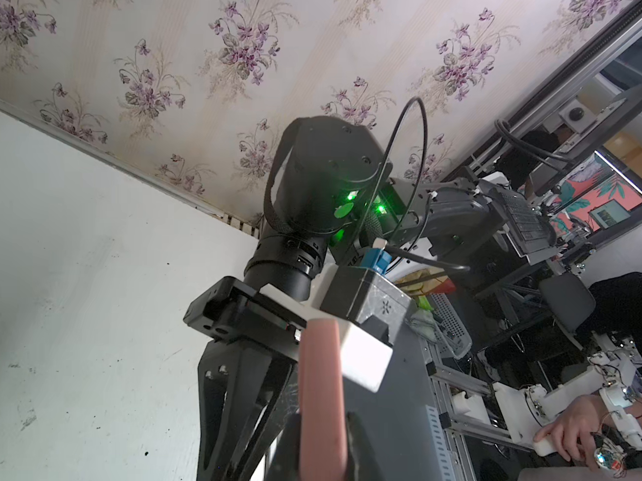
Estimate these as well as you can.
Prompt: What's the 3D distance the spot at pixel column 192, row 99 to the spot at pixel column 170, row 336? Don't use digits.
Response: forty-one centimetres

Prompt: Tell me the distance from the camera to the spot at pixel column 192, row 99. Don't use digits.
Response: sixty-four centimetres

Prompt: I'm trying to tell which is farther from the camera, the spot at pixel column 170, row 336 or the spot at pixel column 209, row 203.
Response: the spot at pixel column 209, row 203

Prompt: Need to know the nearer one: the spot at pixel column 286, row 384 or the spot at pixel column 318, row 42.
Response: the spot at pixel column 286, row 384

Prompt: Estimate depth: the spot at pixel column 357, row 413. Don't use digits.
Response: sixty-four centimetres

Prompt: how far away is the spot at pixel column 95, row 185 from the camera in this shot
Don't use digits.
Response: fifty-seven centimetres

